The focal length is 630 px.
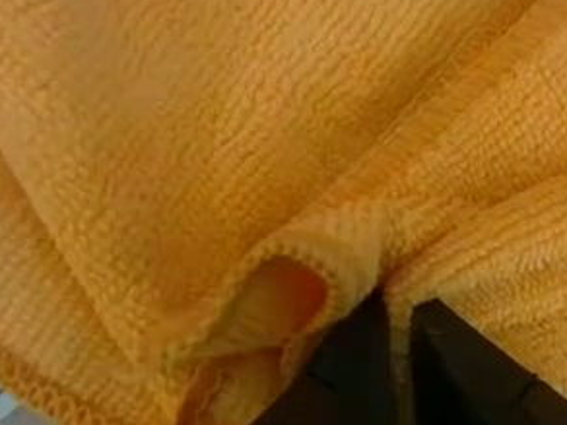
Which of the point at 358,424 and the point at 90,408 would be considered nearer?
the point at 358,424

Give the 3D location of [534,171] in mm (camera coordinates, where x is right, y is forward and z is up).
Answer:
(47, 113, 8)

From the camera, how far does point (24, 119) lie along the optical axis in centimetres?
10.9

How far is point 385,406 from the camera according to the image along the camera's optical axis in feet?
0.22

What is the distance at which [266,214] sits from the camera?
117mm

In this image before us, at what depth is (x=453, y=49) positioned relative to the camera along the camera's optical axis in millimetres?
124

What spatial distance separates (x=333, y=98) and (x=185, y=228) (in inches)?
1.46

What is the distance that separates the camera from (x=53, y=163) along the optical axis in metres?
0.11

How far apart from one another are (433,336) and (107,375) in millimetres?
61

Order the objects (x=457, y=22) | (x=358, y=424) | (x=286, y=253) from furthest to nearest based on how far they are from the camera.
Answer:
1. (x=457, y=22)
2. (x=286, y=253)
3. (x=358, y=424)

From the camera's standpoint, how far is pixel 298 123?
119mm

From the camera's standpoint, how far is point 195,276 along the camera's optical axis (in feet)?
0.37

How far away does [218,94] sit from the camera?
0.394ft

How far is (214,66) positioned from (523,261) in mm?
67

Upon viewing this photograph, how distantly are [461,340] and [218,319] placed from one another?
41 mm

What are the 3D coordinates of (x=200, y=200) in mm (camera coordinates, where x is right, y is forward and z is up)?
(-15, 117, 2)

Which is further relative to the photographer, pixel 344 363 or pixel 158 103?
pixel 158 103

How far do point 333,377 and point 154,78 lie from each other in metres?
0.07

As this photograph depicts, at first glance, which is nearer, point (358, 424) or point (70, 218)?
point (358, 424)

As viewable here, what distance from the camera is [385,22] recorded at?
0.402 feet

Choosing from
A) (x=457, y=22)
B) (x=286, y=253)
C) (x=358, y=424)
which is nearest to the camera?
(x=358, y=424)

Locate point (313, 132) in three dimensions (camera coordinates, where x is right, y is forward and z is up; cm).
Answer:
(0.6, 12.0, 1.5)

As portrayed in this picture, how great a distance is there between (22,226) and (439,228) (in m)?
0.07
